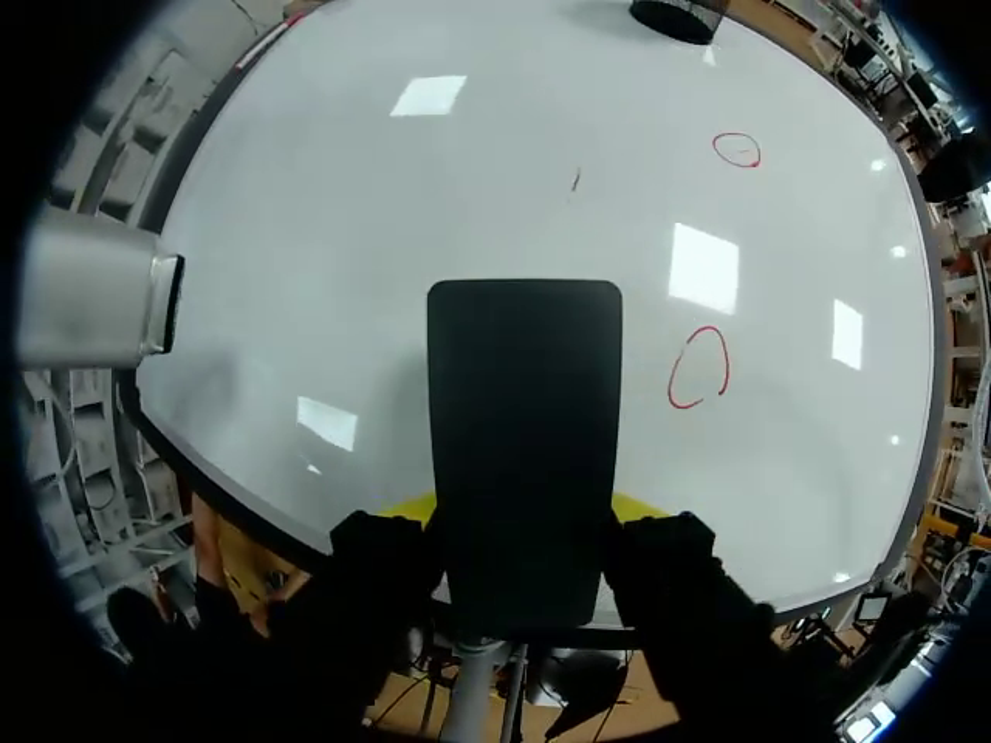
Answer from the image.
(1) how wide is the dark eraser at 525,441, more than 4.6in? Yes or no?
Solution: No.
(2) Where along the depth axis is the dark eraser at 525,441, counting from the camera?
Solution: 8.2cm.
